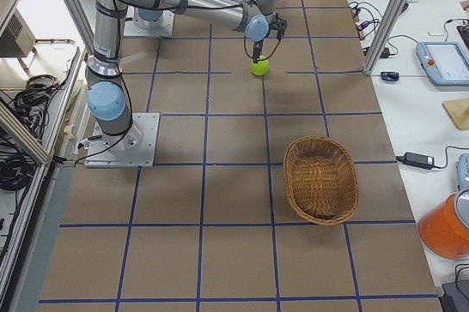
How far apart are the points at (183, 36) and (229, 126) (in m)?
0.61
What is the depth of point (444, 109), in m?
1.40
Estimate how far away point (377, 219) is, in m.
1.06
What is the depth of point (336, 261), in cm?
99.8
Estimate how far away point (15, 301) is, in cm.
170.7
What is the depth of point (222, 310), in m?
0.93
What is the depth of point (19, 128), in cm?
173.7
